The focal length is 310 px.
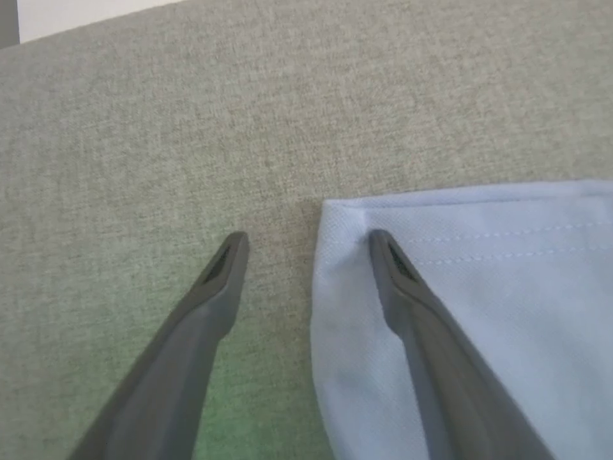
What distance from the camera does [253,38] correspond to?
0.115m

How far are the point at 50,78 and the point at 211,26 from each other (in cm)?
6.5

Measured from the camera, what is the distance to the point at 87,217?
0.352ft

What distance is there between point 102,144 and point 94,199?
2.1 cm

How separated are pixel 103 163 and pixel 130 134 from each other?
0.015 meters

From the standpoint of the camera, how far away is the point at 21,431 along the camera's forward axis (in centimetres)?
9.9

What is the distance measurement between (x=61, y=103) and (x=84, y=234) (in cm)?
5.1

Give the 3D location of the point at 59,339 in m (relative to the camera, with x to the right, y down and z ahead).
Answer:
(-0.085, 0.038, 0.104)

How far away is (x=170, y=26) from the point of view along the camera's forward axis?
11.5 cm

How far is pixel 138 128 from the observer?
0.363ft

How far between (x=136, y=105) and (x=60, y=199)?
4.4cm

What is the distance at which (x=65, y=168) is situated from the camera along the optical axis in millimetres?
108

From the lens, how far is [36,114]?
0.359 feet

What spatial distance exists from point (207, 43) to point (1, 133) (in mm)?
85

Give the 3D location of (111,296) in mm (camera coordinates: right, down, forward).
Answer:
(-67, 23, 105)

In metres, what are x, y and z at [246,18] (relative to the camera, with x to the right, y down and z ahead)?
(-0.024, -0.082, 0.116)

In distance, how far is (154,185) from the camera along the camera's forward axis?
10.9 centimetres

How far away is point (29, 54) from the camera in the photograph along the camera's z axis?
0.112 meters
